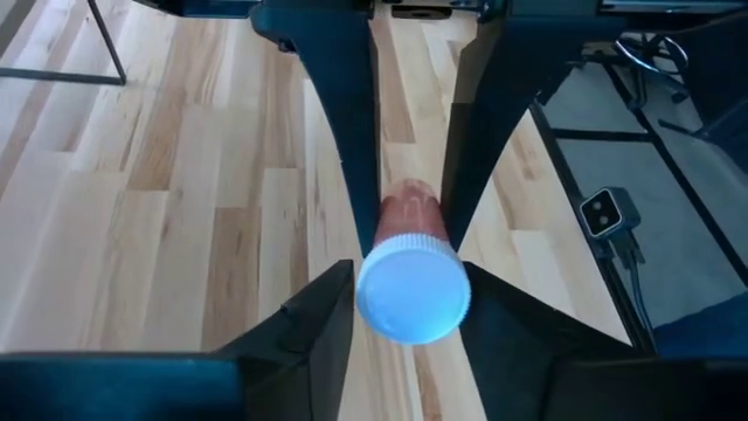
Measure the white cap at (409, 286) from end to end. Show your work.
True span ≈ 2.6 cm
Endpoints: (361, 271), (468, 306)
Apparent span = sqrt((468 - 361)^2 + (306 - 271)^2) = 113 px
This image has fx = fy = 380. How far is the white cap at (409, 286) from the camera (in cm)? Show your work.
Distance = focal length * true span / apparent span = 380 * 2.6 / 113 = 8.7 cm
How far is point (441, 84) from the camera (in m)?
0.533
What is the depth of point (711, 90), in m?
2.081
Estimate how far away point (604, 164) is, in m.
1.841
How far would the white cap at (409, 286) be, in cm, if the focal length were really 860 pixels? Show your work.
Distance = focal length * true span / apparent span = 860 * 2.6 / 113 = 19.8 cm
